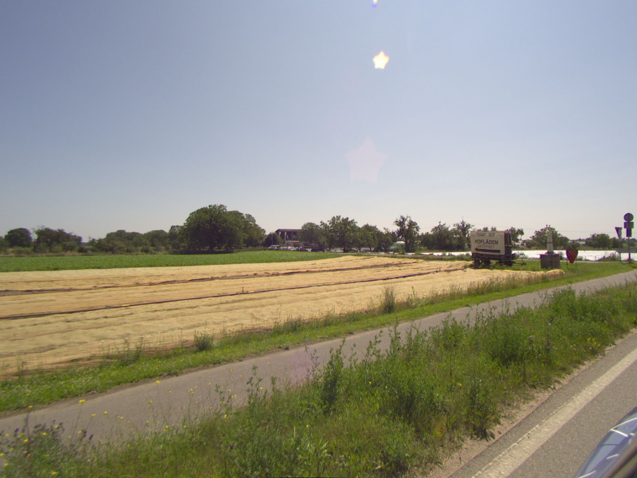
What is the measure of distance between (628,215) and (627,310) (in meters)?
26.1

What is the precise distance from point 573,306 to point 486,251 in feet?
96.9

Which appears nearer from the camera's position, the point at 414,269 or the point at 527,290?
the point at 527,290

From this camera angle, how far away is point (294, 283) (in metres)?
24.0

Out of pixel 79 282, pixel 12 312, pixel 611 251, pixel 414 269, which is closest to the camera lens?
pixel 12 312

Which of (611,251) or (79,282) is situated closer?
(79,282)

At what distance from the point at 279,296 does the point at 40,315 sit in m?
9.41

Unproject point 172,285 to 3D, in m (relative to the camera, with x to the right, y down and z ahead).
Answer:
(-9.09, 2.77, 24.26)

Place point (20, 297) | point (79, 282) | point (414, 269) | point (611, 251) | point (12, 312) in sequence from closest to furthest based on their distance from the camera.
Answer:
point (12, 312) < point (20, 297) < point (79, 282) < point (414, 269) < point (611, 251)

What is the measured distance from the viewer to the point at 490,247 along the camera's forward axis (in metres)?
34.9

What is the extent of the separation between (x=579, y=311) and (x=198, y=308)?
39.5 feet

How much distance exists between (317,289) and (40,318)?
1199cm

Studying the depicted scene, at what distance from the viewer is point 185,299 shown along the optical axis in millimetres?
17617

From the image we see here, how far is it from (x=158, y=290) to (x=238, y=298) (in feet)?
22.3

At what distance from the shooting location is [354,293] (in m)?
18.0

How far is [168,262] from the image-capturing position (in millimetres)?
58634

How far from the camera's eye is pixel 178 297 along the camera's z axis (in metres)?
18.3

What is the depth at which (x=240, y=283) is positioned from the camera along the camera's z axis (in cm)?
2499

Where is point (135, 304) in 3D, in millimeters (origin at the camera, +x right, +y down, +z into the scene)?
(-7619, 2634, 16206)

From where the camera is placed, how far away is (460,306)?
39.7 ft

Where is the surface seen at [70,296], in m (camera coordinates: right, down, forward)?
(-12.35, 2.77, 19.31)

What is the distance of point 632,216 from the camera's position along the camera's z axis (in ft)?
93.2

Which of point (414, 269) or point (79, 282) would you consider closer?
point (79, 282)
